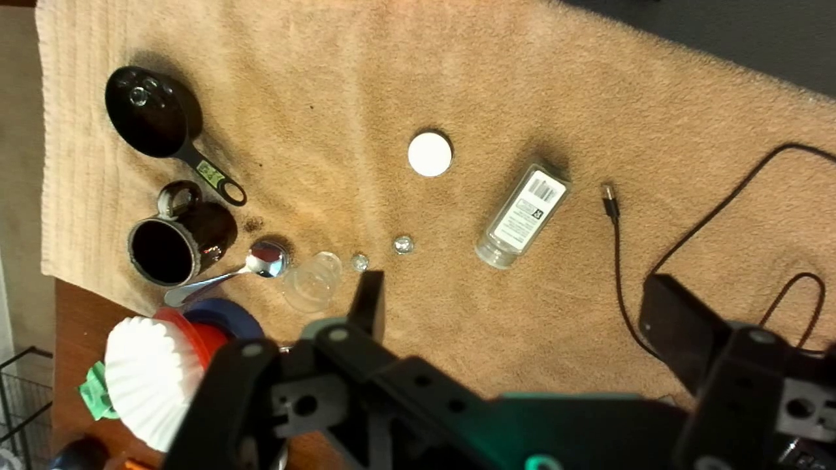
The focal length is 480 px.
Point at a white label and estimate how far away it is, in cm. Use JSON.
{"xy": [528, 207], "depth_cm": 42.3}
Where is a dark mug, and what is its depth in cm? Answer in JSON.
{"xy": [212, 238], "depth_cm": 50.0}
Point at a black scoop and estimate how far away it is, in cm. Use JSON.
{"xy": [146, 114], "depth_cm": 50.8}
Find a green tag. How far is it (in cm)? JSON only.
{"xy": [210, 174], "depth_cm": 48.7}
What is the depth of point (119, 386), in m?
0.55
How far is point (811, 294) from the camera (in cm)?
43.5
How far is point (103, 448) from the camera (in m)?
0.73
